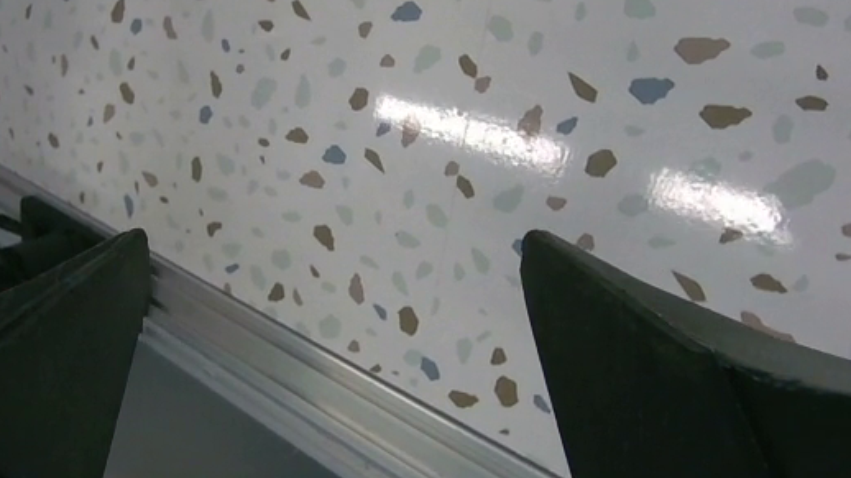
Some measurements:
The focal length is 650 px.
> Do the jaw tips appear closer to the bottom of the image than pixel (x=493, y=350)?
No.
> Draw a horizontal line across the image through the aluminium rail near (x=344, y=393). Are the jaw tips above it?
Yes.
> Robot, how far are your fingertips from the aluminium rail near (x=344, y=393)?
About 326 millimeters from the aluminium rail near (x=344, y=393).
